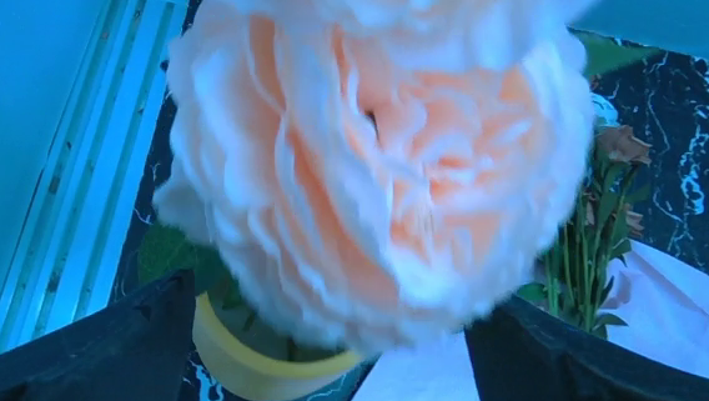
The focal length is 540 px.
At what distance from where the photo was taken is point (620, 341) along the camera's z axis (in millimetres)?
503

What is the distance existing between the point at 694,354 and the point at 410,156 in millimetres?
551

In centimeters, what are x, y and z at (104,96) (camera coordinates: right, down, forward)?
(-25.3, -10.5, 53.9)

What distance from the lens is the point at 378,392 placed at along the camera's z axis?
0.460 meters

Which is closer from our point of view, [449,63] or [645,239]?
[449,63]

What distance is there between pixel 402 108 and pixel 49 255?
49.2 cm

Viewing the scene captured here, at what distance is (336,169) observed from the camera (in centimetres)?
8.3

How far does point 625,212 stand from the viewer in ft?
1.666

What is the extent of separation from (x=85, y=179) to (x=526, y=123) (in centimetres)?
50.8

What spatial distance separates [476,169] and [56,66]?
53.4cm

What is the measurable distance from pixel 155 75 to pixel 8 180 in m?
0.173

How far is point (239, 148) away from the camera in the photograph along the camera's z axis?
3.41 inches

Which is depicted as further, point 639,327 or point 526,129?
point 639,327

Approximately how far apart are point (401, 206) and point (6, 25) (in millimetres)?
452

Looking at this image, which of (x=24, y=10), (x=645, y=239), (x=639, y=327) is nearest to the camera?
(x=24, y=10)

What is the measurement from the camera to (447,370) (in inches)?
18.68

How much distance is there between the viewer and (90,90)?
54.1cm

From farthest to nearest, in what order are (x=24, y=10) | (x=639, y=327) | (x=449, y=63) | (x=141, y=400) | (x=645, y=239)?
(x=645, y=239) → (x=639, y=327) → (x=24, y=10) → (x=141, y=400) → (x=449, y=63)

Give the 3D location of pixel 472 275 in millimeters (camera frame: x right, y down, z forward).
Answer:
(19, 12, 89)

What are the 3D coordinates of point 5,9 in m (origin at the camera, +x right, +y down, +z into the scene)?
(-0.270, -0.148, 0.409)

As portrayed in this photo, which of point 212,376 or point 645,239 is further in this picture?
point 645,239

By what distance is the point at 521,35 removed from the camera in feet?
0.267

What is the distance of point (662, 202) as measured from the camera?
0.580 metres
